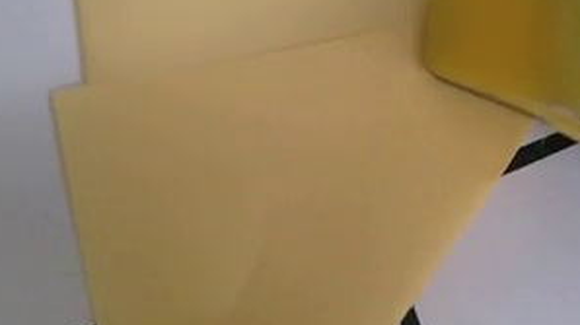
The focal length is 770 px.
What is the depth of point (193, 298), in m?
0.13
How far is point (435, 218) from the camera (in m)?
0.15
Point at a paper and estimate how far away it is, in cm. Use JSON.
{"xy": [271, 205], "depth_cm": 13.7}
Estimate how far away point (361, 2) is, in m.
0.15
